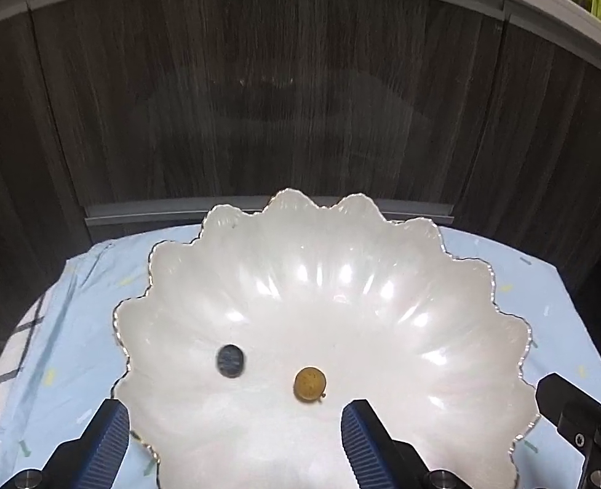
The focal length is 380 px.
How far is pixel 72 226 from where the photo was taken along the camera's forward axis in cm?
51.4

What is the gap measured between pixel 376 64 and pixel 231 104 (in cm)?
18.7

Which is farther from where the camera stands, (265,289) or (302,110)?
(302,110)

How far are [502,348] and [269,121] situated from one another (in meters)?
0.367

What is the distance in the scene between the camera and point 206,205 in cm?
52.1

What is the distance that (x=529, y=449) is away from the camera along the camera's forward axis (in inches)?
9.00

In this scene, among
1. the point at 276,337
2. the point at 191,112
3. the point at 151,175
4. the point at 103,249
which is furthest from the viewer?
the point at 151,175

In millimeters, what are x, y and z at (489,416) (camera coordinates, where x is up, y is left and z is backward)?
(-109, -136, -219)

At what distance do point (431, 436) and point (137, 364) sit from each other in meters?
0.204

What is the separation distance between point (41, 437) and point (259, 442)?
0.509 feet

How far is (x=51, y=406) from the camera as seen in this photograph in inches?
8.25

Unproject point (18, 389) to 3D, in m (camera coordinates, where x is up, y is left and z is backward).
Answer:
(-0.105, 0.214, -0.213)

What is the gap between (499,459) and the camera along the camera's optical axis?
17.9 centimetres

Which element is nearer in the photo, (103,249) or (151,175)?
(103,249)

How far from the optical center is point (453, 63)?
43.2 centimetres

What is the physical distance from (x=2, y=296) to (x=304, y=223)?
2.131 feet

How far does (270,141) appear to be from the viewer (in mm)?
483

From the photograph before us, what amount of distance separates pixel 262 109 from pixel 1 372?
0.407 meters

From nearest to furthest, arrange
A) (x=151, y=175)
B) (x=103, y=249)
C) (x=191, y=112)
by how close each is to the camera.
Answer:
1. (x=103, y=249)
2. (x=191, y=112)
3. (x=151, y=175)

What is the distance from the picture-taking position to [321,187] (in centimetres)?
53.9

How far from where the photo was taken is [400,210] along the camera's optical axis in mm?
564

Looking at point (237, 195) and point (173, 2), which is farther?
point (237, 195)

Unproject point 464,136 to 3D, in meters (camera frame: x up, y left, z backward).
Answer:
(0.163, -0.242, -0.503)
